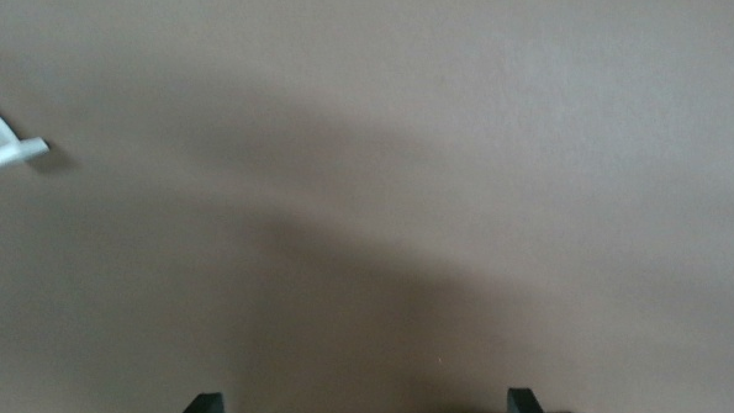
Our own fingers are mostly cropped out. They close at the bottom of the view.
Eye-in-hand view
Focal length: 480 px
Question: The white curved clip located at (x=15, y=152), left of the hand or right of it?
Answer: Left

Question: In the wrist-mounted camera's frame, is an up or a down shift needed to point at the white curved clip located at (x=15, y=152)?
Answer: Up

Question: What is the forward (approach-axis) distance from the jaw tips to the white curved clip located at (x=15, y=152)? Answer in millimeters.
Answer: 143 mm

